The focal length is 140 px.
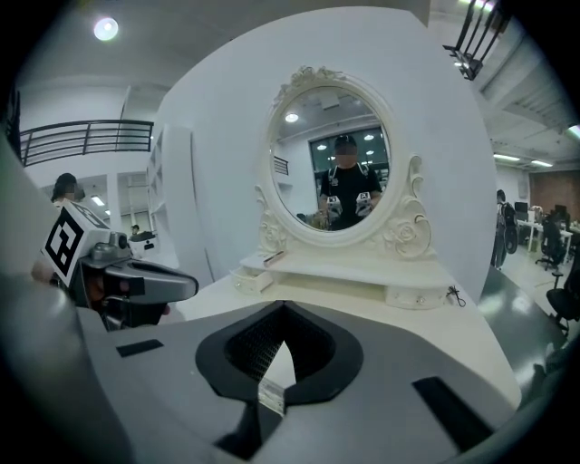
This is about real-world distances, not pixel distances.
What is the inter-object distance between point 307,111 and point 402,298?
0.703 meters

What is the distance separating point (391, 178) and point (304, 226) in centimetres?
34.5

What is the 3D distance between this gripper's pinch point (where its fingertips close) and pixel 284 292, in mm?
401

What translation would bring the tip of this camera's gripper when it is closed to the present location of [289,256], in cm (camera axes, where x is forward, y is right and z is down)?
(47.6, 0.9, 4.5)

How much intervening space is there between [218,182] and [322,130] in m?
0.674

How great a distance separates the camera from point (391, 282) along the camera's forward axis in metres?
0.290

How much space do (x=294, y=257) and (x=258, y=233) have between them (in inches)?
8.53

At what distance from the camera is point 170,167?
778 millimetres

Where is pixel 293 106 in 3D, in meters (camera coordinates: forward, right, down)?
(0.439, 0.017, -0.516)

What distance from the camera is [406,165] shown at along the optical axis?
0.299 meters

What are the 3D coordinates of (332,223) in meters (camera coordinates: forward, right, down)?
(0.489, 0.158, -0.036)

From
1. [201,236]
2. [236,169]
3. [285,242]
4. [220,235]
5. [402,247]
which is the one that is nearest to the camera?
[402,247]

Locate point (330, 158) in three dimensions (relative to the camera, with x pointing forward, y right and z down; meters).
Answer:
(0.445, 0.148, -0.270)

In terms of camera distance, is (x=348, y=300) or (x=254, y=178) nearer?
(x=348, y=300)

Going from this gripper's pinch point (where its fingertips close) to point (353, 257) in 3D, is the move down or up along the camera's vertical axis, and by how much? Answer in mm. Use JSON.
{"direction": "down", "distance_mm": 33}

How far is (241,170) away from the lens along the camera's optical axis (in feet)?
2.202

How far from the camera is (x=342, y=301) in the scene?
0.379m

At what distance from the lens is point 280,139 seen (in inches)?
20.21

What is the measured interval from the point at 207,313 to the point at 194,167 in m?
1.079

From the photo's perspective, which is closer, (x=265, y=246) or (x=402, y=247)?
(x=402, y=247)

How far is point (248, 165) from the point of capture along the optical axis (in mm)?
640

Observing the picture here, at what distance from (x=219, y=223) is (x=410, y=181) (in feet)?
3.262

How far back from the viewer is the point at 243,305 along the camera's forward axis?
0.423 m

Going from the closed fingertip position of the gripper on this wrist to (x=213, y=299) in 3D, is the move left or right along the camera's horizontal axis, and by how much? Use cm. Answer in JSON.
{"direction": "left", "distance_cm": 29.2}

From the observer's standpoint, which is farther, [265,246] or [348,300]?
[265,246]

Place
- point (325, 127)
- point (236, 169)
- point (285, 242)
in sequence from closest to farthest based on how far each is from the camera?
point (325, 127)
point (285, 242)
point (236, 169)

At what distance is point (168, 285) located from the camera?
4.34 inches
